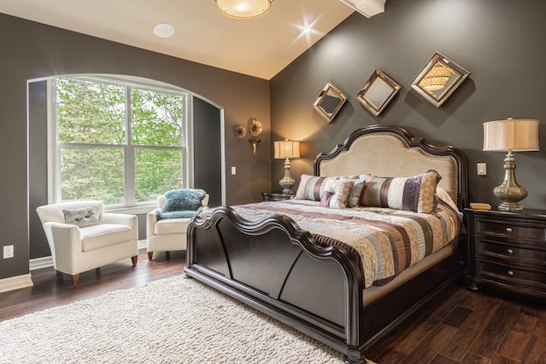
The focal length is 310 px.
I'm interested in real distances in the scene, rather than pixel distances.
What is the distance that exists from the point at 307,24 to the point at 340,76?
82 centimetres

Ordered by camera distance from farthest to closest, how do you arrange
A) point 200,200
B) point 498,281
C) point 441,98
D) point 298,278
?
point 200,200, point 441,98, point 498,281, point 298,278

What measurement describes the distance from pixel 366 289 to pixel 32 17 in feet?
13.1

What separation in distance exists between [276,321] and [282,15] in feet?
11.6

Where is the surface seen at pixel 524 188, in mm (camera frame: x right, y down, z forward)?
(2328, 57, 2865)

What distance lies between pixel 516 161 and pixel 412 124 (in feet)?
3.55

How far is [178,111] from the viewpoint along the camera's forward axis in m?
5.14

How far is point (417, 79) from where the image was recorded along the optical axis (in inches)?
139

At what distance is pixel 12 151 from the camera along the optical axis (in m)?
3.05

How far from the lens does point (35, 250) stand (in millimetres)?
3716

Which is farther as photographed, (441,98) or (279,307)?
(441,98)

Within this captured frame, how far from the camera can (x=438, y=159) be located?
3.35 meters

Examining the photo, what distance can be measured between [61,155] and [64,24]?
163 centimetres

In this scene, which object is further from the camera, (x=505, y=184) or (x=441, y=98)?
(x=441, y=98)

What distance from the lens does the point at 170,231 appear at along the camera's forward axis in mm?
3868

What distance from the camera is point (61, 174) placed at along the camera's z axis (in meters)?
4.00

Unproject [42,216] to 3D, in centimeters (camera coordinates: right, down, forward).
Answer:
(-252, 37, 336)

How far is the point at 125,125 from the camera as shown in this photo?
4580mm

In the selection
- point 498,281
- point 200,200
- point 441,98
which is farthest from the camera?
point 200,200

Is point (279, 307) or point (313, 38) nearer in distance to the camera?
point (279, 307)

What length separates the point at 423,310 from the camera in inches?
95.8

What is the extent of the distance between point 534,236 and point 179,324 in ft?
9.35

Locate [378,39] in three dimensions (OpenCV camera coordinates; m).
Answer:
(1.33, -1.80, 3.89)
